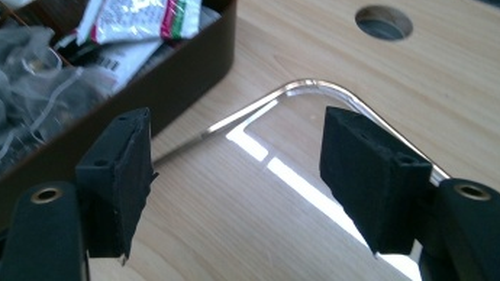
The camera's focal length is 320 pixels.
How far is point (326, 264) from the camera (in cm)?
17.4
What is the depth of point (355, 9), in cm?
29.8
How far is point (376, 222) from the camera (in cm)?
7.2
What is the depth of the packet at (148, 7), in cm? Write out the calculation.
Real span ~ 8.3 cm
Edges: (85, 11), (200, 4)
Apparent span = sqrt((200 - 85)**2 + (11 - 4)**2) = 115 px
Depth = focal length * real span / apparent span = 320 * 8.3 / 115 = 23.1 cm
